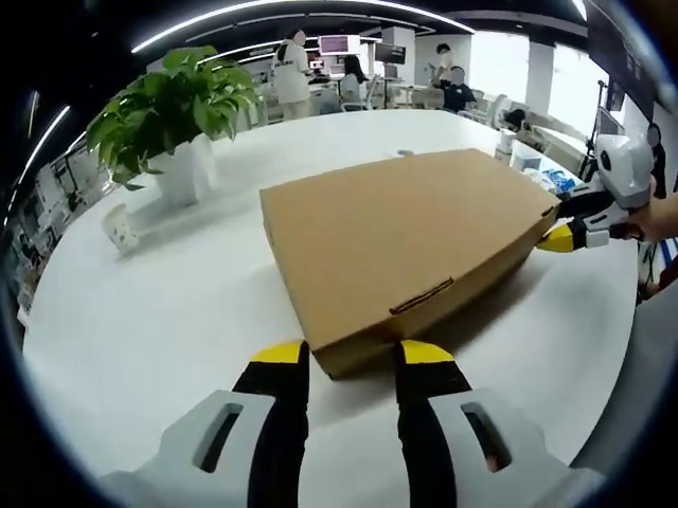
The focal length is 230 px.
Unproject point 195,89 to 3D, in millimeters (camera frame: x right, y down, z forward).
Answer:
(-261, -265, 244)

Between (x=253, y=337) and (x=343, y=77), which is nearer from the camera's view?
(x=253, y=337)

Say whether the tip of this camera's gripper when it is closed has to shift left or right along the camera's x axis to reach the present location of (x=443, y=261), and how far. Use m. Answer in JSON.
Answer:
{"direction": "right", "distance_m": 0.056}

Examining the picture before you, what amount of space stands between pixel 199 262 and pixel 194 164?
20.7 centimetres

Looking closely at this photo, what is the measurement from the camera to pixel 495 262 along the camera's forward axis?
13.1 cm

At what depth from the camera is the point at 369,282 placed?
0.112m

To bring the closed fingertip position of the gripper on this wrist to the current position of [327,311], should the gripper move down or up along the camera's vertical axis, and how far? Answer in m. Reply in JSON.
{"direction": "up", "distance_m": 0.019}

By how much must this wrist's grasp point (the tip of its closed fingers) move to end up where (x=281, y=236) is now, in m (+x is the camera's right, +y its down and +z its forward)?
(-0.041, -0.056, 0.017)

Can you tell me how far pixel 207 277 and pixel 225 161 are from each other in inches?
17.20

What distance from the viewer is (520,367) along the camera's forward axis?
0.454 ft

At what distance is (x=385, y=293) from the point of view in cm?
10.7

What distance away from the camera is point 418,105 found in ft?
10.851

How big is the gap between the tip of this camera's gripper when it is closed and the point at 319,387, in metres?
0.072

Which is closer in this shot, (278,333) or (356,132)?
(278,333)

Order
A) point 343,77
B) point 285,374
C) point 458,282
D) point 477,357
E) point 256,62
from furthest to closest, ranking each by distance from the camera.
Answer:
point 256,62
point 343,77
point 477,357
point 458,282
point 285,374

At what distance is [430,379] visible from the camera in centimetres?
7.1

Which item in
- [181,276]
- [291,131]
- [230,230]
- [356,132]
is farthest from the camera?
[291,131]

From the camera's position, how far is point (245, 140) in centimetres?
67.6

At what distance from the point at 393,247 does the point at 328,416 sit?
5.34 inches

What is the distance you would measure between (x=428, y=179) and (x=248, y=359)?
8.97 inches

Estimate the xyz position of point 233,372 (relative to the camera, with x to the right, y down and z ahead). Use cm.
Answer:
(-10.2, 11.3, 15.7)

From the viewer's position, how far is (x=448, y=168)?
202mm

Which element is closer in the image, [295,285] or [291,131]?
[295,285]

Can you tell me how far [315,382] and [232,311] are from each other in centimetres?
11.3

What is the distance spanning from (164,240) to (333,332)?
37.2 centimetres

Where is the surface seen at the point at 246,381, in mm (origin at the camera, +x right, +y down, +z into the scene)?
(-40, 54, 69)

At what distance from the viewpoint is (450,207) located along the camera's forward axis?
15.6 cm
